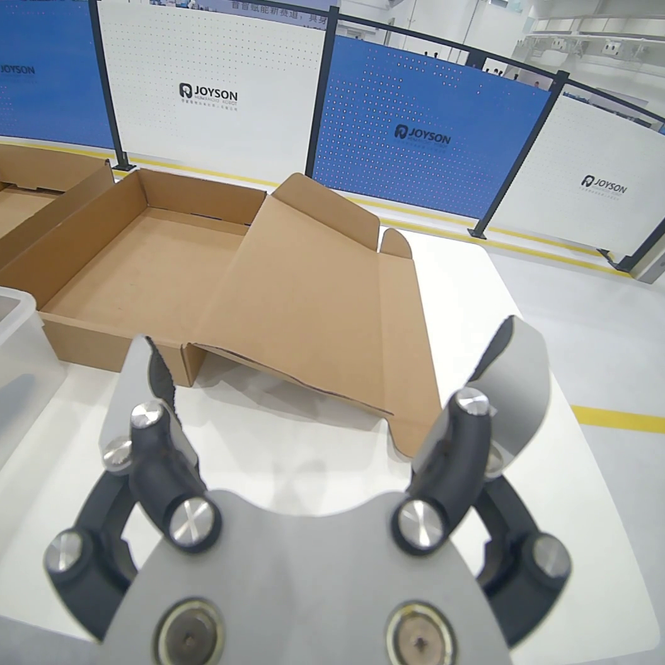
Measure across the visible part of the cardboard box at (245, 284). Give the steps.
Physical size: about 48.1 cm
Edges: (51, 230), (426, 335)
Apparent size = sqrt((426 - 51)^2 + (335 - 230)^2) = 389 px
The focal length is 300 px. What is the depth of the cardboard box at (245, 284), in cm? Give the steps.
Depth = focal length * physical size / apparent size = 300 * 48.1 / 389 = 37.1 cm
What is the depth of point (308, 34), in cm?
175.1
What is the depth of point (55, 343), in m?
0.278
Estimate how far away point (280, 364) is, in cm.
28.6
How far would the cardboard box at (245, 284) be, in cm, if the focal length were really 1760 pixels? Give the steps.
Depth = focal length * physical size / apparent size = 1760 * 48.1 / 389 = 217.6 cm
